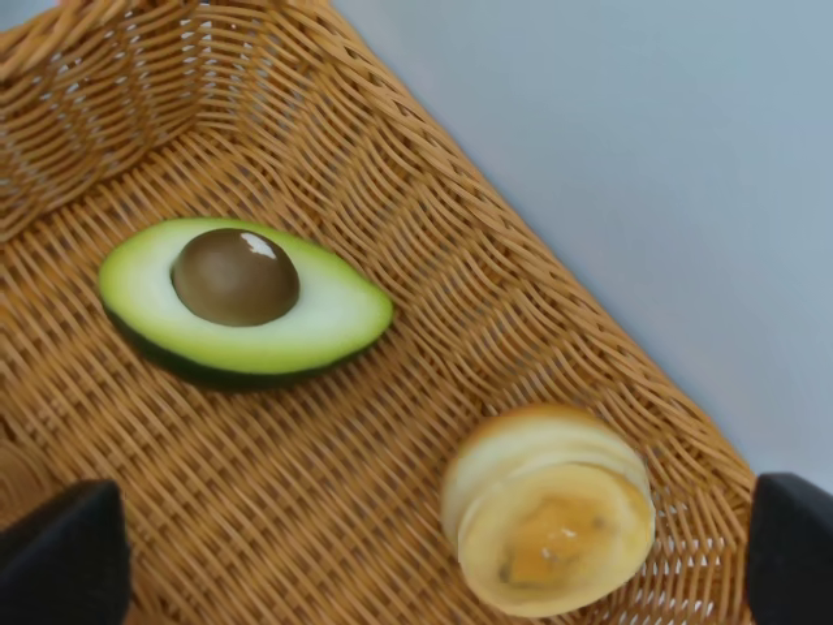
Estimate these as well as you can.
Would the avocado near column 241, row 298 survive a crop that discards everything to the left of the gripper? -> No.
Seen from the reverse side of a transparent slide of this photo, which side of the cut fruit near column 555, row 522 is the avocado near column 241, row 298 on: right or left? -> Right.
